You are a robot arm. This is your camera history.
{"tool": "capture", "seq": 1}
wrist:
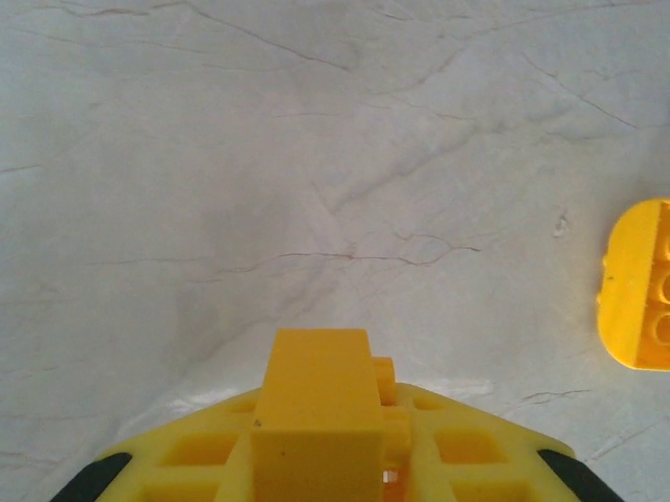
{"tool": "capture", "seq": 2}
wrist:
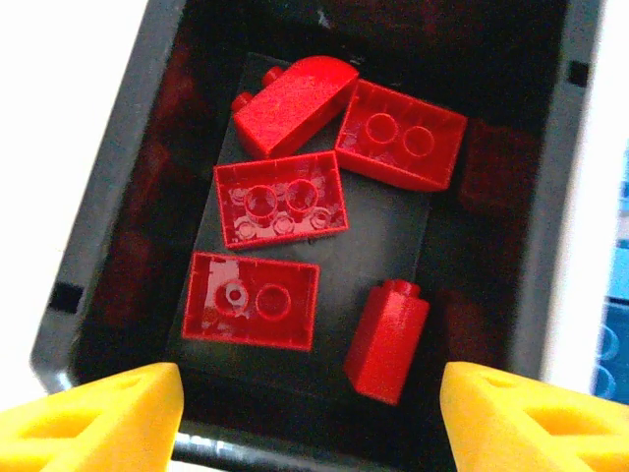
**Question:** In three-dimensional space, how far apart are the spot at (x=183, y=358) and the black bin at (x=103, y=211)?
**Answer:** 89 millimeters

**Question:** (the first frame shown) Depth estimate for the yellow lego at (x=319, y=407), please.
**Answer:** 68 millimeters

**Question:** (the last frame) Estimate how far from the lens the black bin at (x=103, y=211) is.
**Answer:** 95 millimeters

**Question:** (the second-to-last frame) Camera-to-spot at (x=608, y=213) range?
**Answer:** 171 millimeters

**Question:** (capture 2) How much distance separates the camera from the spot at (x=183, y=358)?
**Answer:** 163 millimeters

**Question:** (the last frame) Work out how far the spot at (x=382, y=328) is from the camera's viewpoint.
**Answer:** 143 millimeters

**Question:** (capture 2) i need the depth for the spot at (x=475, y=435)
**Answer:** 76 millimeters

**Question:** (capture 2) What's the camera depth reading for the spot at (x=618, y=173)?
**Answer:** 178 millimeters

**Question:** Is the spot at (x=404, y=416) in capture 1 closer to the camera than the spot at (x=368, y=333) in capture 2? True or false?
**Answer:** True

